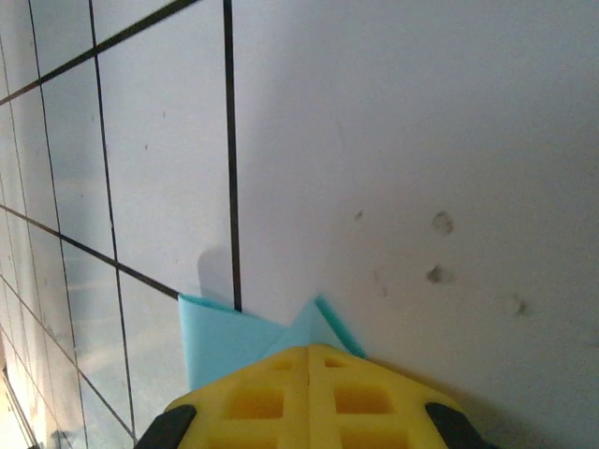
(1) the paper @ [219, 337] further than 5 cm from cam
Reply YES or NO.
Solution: YES
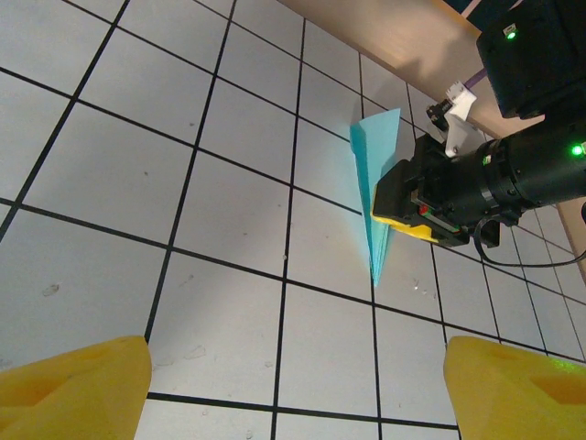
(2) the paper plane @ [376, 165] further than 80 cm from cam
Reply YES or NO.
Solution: NO
